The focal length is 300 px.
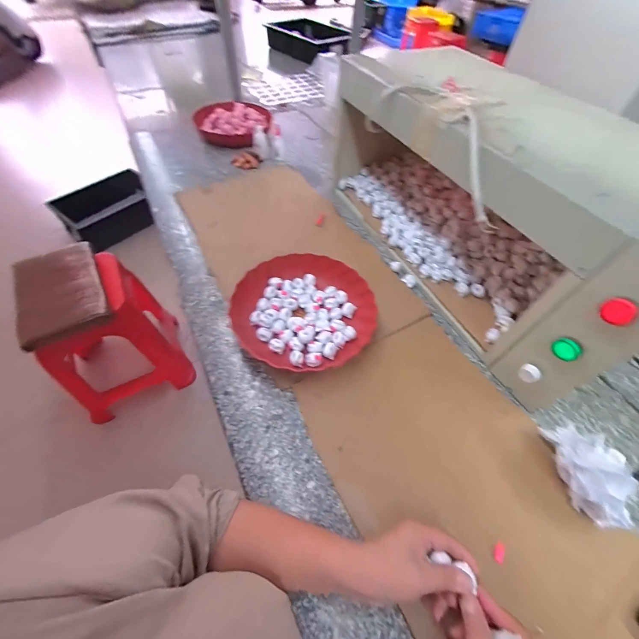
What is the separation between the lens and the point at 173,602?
204mm

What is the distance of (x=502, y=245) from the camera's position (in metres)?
0.58

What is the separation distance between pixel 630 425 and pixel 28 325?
140.2 cm

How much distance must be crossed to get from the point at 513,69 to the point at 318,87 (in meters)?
1.14

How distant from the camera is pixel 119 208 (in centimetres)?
193.2

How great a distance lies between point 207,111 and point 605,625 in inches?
54.62

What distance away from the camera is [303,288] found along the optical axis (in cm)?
57.2

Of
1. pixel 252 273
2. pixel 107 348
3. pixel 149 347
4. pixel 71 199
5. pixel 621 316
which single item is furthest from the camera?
pixel 71 199

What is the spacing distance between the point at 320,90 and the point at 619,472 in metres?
1.52

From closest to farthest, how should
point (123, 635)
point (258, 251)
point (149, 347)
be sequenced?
point (123, 635), point (258, 251), point (149, 347)

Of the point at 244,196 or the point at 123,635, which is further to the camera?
the point at 244,196

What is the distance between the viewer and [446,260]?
59.6 centimetres

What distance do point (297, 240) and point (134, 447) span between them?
1.20m

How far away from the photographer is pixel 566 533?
0.37 m

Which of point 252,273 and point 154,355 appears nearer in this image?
point 252,273

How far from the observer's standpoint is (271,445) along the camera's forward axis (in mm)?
423

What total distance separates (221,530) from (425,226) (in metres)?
0.65

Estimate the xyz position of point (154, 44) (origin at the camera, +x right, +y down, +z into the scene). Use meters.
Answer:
(-0.991, -1.652, 1.787)

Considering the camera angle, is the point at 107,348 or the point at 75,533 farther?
the point at 107,348

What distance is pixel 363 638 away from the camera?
315mm

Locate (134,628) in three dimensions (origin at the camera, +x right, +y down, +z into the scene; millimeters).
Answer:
(-110, 183, 176)

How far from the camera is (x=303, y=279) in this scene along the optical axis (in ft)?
1.90

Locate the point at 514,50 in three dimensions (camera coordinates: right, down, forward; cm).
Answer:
(101.8, -140.1, 154.9)
